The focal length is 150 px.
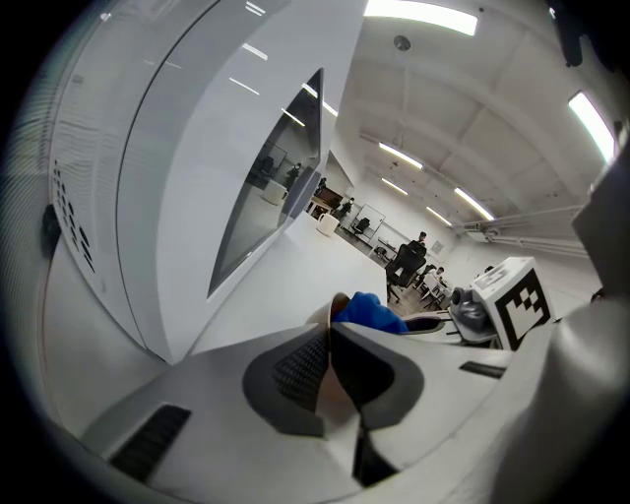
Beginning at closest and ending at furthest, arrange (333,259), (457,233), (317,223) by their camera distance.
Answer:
(333,259) → (317,223) → (457,233)

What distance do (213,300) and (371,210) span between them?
18.644 feet

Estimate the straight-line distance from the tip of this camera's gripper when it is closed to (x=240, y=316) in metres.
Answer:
0.114

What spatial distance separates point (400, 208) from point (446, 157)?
8.626ft

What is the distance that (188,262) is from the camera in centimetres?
5.1

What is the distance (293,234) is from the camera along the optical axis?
48.6cm

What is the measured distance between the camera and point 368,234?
17.510 feet

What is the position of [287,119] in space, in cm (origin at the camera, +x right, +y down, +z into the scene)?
(-1.8, -6.9, 6.3)

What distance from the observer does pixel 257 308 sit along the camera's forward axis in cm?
17.6

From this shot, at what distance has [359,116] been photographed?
120.92 inches

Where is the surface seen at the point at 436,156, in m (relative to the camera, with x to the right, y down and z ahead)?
(2.888, -2.333, 2.808)

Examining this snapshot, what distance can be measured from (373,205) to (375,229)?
926 millimetres

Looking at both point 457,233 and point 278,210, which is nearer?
point 278,210

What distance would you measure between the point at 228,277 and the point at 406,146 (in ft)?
15.616

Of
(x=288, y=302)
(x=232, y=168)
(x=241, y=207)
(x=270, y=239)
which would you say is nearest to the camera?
(x=232, y=168)

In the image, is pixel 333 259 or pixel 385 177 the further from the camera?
pixel 385 177

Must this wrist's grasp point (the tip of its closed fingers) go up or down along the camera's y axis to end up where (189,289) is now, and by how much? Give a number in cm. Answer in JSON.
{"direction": "up", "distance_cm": 3.2}

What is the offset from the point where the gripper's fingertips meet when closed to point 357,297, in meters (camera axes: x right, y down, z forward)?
(0.035, 0.005, 0.057)

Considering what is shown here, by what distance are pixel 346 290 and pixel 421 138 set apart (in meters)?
4.188

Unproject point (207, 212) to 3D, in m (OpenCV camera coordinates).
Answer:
(-0.045, -0.014, 0.049)

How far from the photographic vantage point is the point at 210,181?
4.1 cm

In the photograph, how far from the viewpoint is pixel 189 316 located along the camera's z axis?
0.069 m

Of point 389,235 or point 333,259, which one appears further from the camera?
point 389,235

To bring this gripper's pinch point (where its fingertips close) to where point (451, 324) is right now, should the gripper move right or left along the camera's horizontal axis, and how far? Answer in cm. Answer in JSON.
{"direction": "right", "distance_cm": 13.9}

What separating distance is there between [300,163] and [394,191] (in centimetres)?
603.3

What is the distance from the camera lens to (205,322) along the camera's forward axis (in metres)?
0.101

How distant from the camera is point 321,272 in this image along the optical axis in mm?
371
